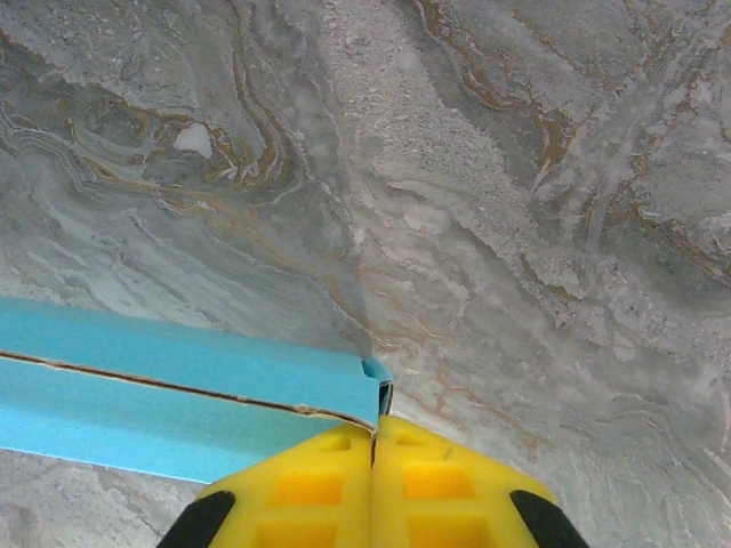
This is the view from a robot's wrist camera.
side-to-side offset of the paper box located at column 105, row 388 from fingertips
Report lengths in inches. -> 2.2 left
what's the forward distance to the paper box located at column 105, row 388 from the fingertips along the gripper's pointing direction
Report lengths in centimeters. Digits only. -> 0.5
